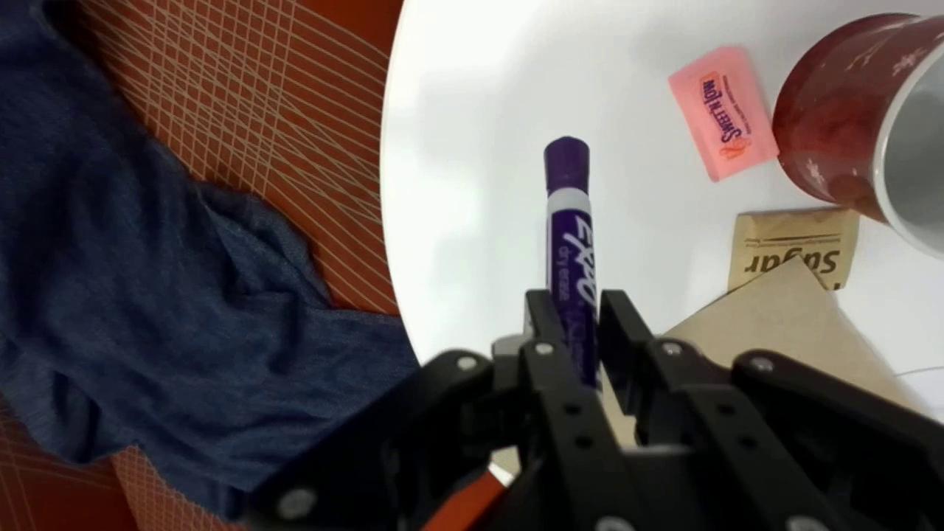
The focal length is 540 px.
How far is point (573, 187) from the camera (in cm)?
19.5
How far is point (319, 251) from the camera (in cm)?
61.7
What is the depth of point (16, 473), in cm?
65.5
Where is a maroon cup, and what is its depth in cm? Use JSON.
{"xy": [833, 110], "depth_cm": 22.7}
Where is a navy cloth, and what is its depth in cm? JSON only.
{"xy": [162, 295], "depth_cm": 59.2}
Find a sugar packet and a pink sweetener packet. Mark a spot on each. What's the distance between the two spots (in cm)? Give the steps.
Sugar packet: pixel (796, 228), depth ≈ 29.5 cm
Pink sweetener packet: pixel (726, 110), depth ≈ 27.6 cm
Difference in the image plane ≈ 7.5 cm
Depth difference = 29.5 - 27.6 = 1.9 cm
Total distance = √(difference in the image plane² + depth difference²) = √(7.5² + 1.9²) = 7.7 cm
